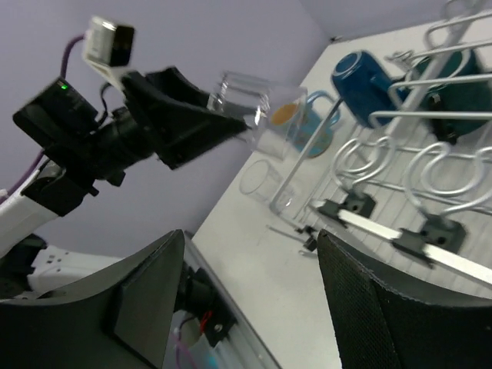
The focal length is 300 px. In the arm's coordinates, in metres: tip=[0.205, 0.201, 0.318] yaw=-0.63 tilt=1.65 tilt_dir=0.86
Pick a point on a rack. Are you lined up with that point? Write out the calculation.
Rack: at (380, 161)
Where the gripper would land if lowered vertically: (462, 366)
Offset right in the image ≈ 0.056 m, ignoring height (the point only appears left of the landing spot because of the viewpoint)
Offset up in the image ≈ 0.062 m
Image right, in the arm's axes = (cos(yaw), sin(yaw)) = (cos(-0.63), sin(-0.63)) = (0.808, -0.589)
Image up, in the arm's axes = (-sin(yaw), cos(yaw)) = (0.589, 0.808)
Move = offset right * image right + offset up * image up = 0.056 * (0.808, -0.589) + 0.062 * (0.589, 0.808) = (0.082, 0.017) m
New position = tip + move = (0.205, 0.201) + (0.082, 0.017) = (0.287, 0.218) m
Distance to move = sqrt(0.082^2 + 0.017^2) = 0.084 m
Lined up (within 0.02 m)? 0.084 >= 0.02, so no
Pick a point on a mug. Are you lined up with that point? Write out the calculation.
Mug: at (361, 81)
Where the gripper would land if lowered vertically: (462, 366)
Offset right in the image ≈ 0.066 m, ignoring height (the point only appears left of the landing spot because of the viewpoint)
Offset up in the image ≈ 0.330 m
Image right, in the arm's axes = (cos(yaw), sin(yaw)) = (cos(-0.63), sin(-0.63)) = (0.808, -0.589)
Image up, in the arm's axes = (-sin(yaw), cos(yaw)) = (0.589, 0.808)
Move = offset right * image right + offset up * image up = 0.066 * (0.808, -0.589) + 0.330 * (0.589, 0.808) = (0.248, 0.228) m
New position = tip + move = (0.205, 0.201) + (0.248, 0.228) = (0.453, 0.429) m
Distance to move = sqrt(0.248^2 + 0.228^2) = 0.337 m
Lined up (within 0.02 m)? 0.337 >= 0.02, so no
